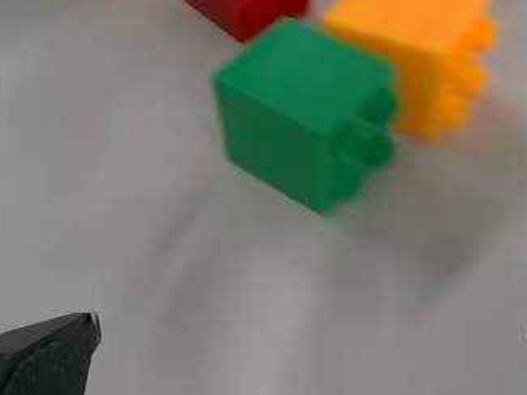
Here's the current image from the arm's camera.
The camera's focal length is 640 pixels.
(1) Tell me the width of the green block @ (307, 100) in the real world. No need to be exact.
Solution: The green block @ (307, 100) is approximately 5 cm in width.
(2) how far the stray yellow-orange brick @ (424, 24) from the green block @ (307, 100)
No need to be exact.
Solution: From the stray yellow-orange brick @ (424, 24) to the green block @ (307, 100) it is 4 cm.
(3) Estimate the camera's range to the stray yellow-orange brick @ (424, 24). No need to be exact.
Solution: The distance from the camera to the stray yellow-orange brick @ (424, 24) is 17 cm.
